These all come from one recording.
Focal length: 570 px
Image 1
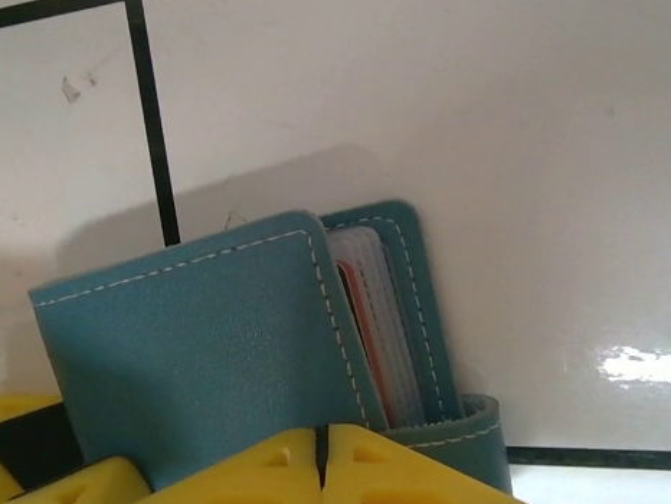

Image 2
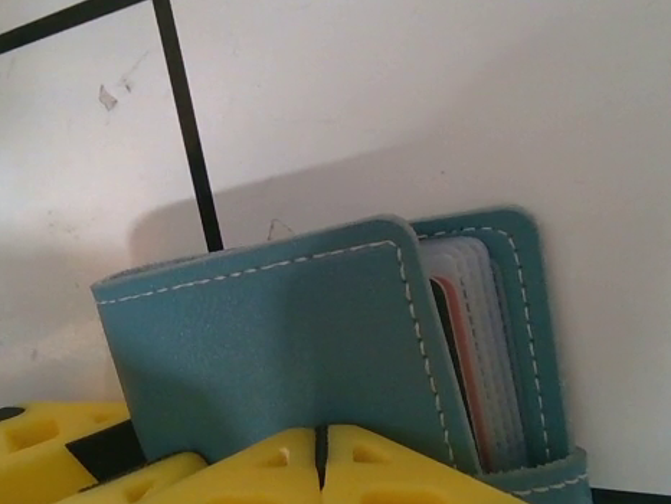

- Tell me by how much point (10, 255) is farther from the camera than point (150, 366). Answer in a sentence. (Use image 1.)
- Seen from the camera, point (10, 255) lies further off than point (150, 366) by about 24 mm.
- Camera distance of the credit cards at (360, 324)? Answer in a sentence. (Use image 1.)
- The camera sees the credit cards at (360, 324) at a depth of 103 mm.
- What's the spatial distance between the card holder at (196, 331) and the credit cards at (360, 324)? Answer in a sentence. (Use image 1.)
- distance from the card holder at (196, 331) to the credit cards at (360, 324) is roughly 30 mm
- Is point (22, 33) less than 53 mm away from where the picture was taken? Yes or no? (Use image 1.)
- No
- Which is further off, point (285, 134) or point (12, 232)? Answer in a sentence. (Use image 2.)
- For point (285, 134) versus point (12, 232), the deeper object is point (12, 232).
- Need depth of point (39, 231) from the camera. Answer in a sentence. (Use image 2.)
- Point (39, 231) sits 134 mm from the camera.
